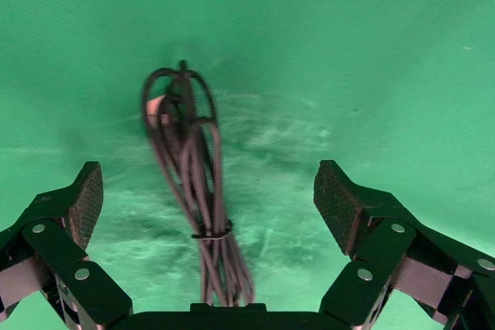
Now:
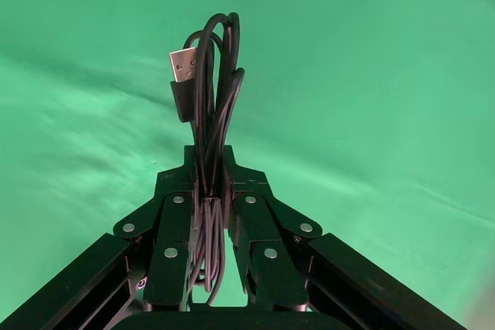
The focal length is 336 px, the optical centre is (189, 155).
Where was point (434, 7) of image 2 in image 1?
out of view
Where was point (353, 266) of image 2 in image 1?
on the gripper
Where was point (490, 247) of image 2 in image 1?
out of view
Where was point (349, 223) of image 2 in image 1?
hidden
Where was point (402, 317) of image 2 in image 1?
on the gripper
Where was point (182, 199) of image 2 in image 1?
on the gripper
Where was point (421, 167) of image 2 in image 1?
out of view
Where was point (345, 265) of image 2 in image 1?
on the gripper
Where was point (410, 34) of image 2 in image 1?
out of view
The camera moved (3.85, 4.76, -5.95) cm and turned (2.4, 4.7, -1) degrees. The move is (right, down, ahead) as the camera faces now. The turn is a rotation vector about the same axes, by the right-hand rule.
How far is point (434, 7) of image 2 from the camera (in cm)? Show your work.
Same point in image 1: out of view, so can't triangulate
Depth: about 25.0 cm
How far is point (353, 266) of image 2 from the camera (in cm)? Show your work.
Same point in image 1: it moves with the camera, so can't triangulate
Depth: about 8.6 cm
